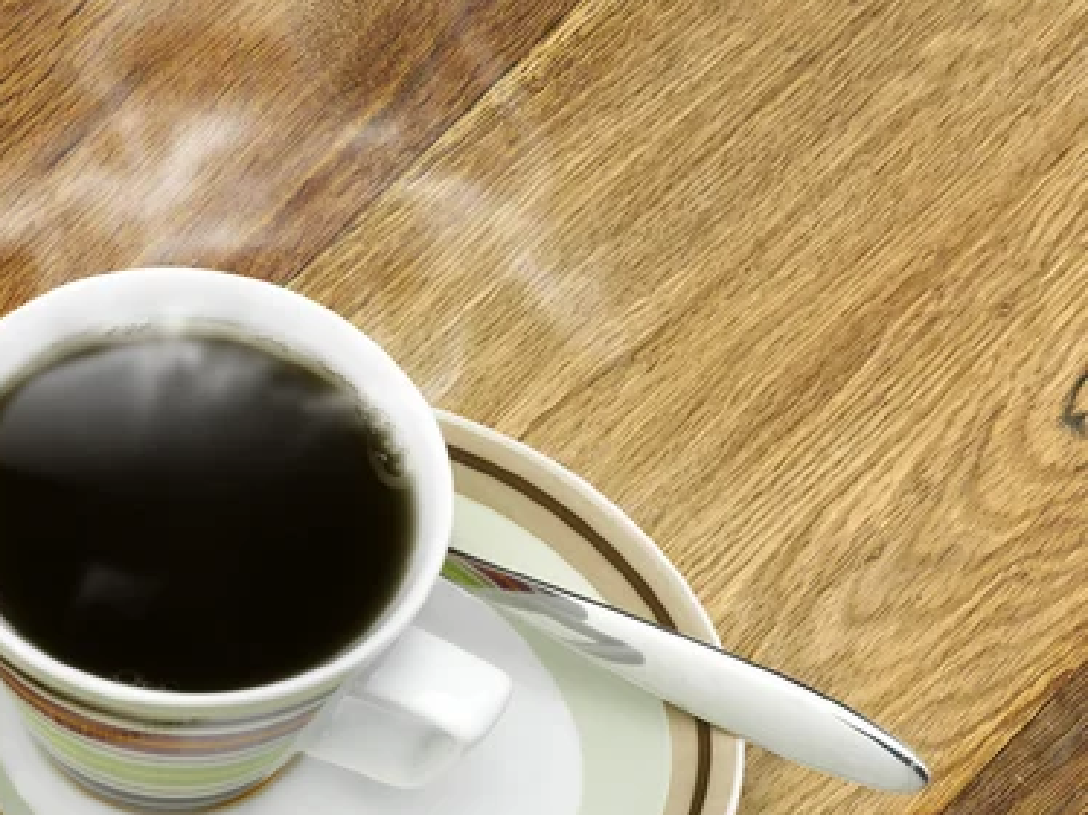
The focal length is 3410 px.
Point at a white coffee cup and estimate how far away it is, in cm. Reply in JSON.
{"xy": [219, 729], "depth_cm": 55.9}
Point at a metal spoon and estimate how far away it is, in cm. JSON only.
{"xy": [705, 679], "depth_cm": 58.9}
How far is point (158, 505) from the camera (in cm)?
58.9
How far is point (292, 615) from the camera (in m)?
0.575
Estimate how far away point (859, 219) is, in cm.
68.5
